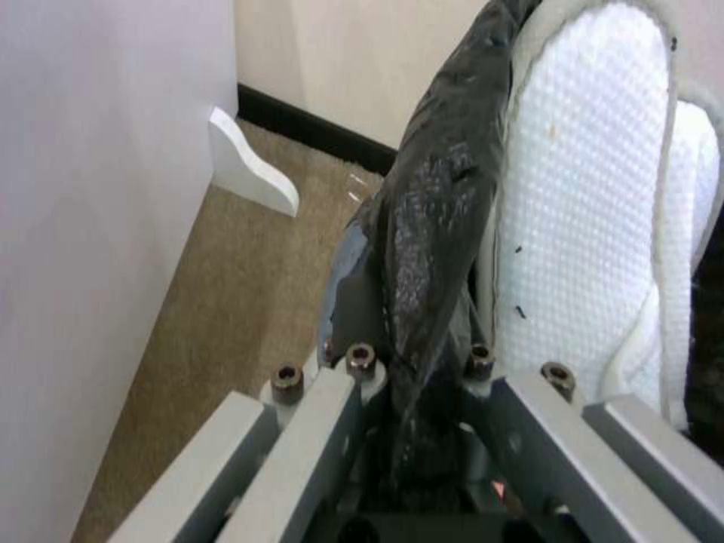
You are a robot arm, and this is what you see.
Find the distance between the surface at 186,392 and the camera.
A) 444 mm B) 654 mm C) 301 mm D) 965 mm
A) 444 mm
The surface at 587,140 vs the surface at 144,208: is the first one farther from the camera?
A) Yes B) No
B) No
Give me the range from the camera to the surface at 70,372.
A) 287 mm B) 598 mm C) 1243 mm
A) 287 mm
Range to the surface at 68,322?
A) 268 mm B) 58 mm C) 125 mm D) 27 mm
A) 268 mm
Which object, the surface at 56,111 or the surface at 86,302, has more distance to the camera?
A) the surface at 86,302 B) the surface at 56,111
A) the surface at 86,302
